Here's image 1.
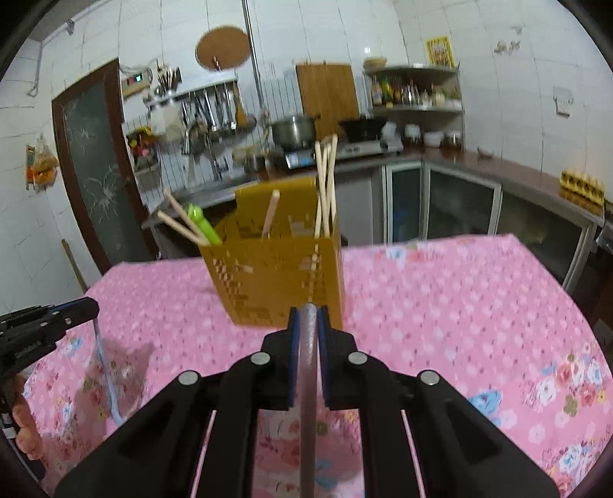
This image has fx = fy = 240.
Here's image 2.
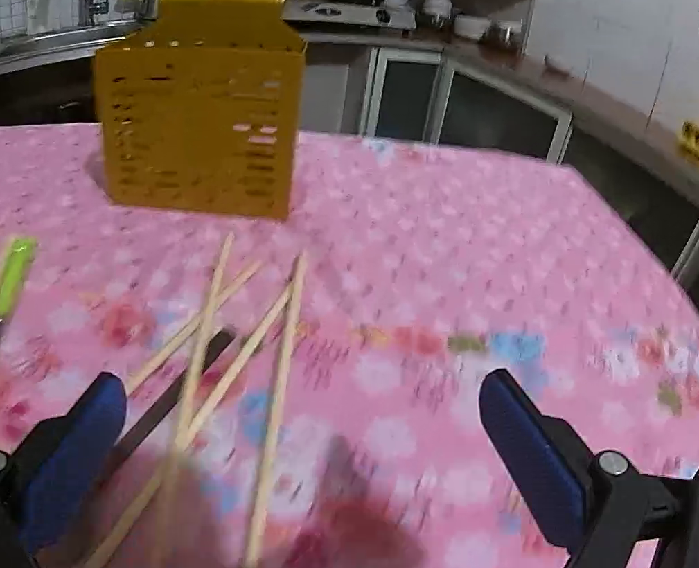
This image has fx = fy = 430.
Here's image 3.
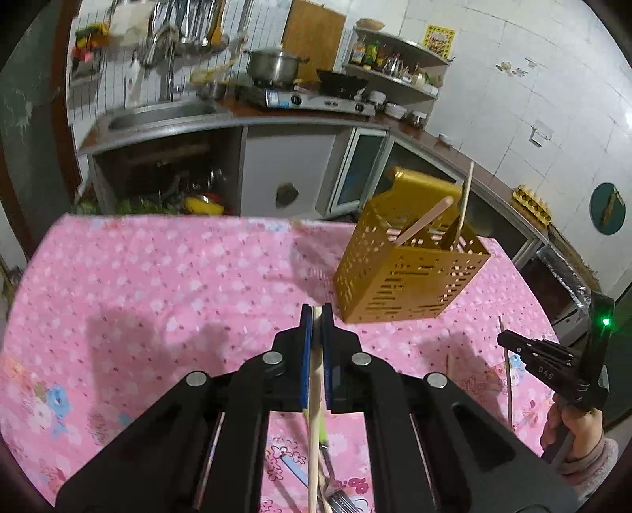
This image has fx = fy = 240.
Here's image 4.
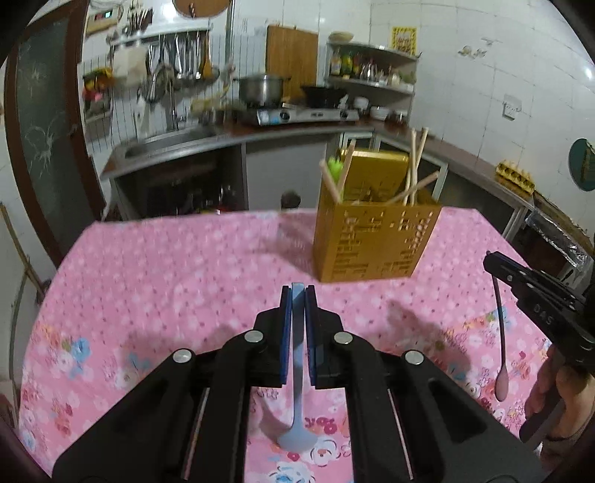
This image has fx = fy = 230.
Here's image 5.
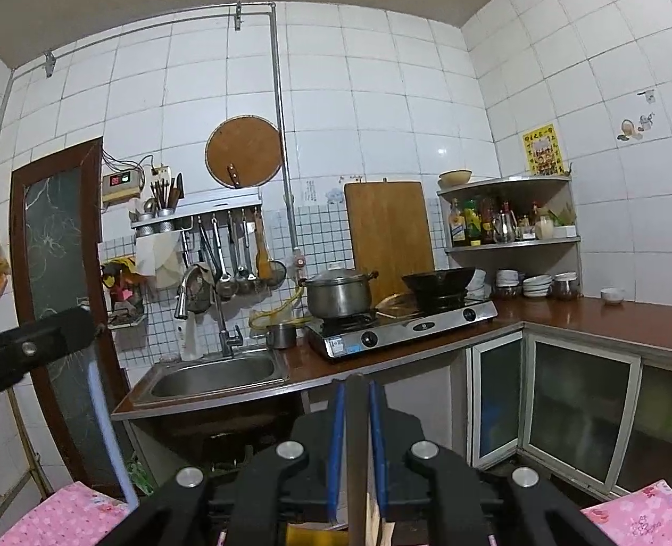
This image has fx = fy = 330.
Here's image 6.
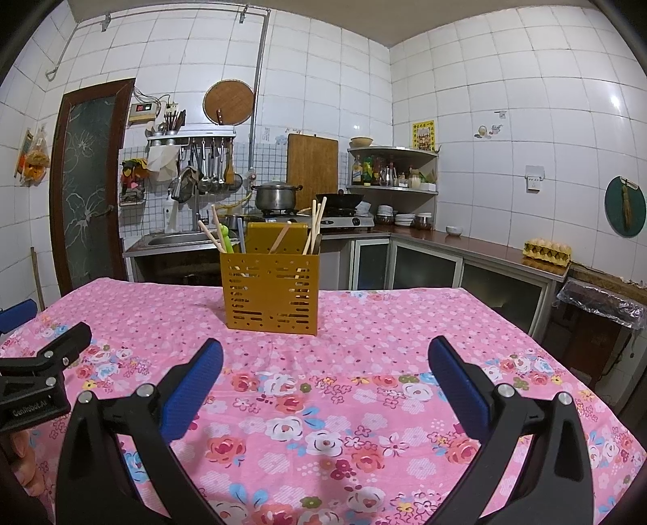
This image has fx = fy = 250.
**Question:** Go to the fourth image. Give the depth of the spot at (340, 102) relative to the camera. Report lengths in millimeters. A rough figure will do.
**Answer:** 1385

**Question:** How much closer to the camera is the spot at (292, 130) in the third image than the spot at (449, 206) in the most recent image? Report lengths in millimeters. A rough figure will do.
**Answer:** 737

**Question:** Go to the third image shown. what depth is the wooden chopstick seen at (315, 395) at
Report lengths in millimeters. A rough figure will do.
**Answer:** 101

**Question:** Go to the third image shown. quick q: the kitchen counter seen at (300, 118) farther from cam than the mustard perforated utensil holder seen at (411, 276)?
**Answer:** Yes.

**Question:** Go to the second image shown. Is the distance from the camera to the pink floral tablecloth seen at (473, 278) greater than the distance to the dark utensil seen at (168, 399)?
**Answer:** Yes.

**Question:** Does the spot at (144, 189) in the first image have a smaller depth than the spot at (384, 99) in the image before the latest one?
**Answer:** Yes.

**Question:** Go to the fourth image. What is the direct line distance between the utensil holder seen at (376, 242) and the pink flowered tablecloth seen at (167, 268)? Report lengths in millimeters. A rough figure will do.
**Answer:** 300

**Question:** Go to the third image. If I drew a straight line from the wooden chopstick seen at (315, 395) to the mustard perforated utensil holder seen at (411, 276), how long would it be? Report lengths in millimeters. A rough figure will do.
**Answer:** 167

